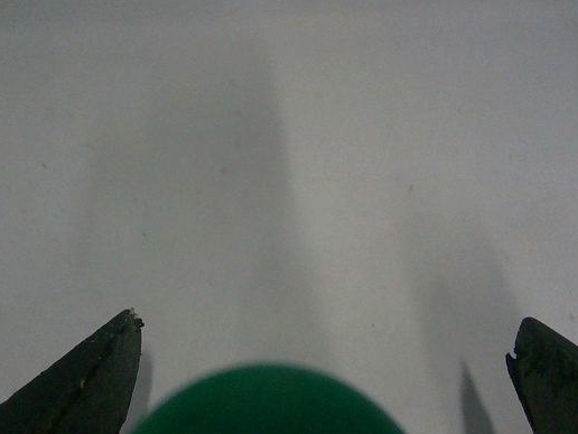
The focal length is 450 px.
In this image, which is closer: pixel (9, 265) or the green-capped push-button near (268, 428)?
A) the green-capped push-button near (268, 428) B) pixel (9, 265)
A)
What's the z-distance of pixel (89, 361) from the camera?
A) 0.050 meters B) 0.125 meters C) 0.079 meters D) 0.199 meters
C)
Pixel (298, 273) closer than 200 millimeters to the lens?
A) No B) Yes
B)
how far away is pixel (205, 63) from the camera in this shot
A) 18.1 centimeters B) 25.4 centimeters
A)
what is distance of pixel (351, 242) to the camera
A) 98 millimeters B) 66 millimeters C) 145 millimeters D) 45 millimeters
C)
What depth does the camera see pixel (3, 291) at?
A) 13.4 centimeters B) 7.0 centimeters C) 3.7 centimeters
A)
